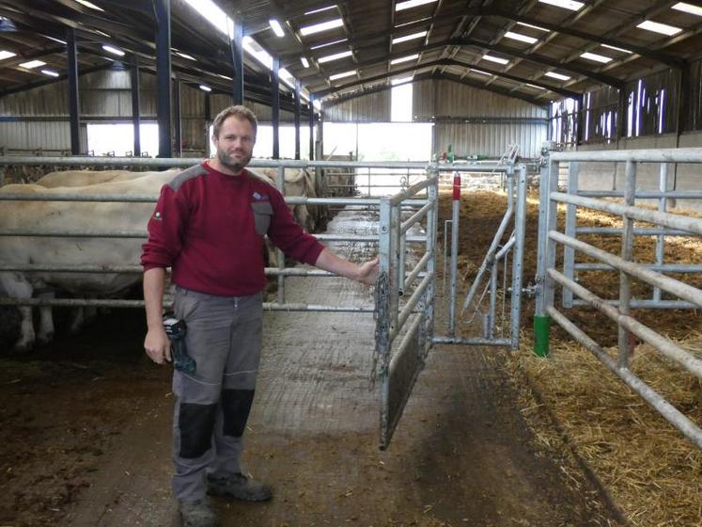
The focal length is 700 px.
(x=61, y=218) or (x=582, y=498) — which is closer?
(x=582, y=498)

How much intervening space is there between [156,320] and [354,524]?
1162mm

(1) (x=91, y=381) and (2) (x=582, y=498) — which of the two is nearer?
(2) (x=582, y=498)

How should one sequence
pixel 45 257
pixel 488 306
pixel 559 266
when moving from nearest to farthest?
1. pixel 45 257
2. pixel 488 306
3. pixel 559 266

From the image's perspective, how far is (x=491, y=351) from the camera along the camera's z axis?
541 cm

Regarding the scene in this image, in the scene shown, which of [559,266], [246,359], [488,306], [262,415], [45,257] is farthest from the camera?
[559,266]

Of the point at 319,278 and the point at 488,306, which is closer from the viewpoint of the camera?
the point at 488,306

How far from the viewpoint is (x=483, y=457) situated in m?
3.54

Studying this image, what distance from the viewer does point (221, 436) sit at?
10.3 feet

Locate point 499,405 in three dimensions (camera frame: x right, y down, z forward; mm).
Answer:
(908, 865, 4281)

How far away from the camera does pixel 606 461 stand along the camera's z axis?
3.30 metres

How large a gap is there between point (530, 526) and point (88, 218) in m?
4.19

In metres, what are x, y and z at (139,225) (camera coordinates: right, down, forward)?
(-1.73, -0.31, 5.73)

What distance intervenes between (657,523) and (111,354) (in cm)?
402

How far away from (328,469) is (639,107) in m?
23.4

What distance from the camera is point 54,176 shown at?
7.89 meters

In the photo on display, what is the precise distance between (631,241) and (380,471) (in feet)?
5.51

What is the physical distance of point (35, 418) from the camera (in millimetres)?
4043

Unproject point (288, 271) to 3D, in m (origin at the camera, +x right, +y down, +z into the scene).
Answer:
(-0.48, 0.06, 5.39)

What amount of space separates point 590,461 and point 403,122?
33135 mm

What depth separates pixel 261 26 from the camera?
15.0m

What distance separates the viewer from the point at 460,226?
1383 centimetres

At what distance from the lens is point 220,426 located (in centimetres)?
311
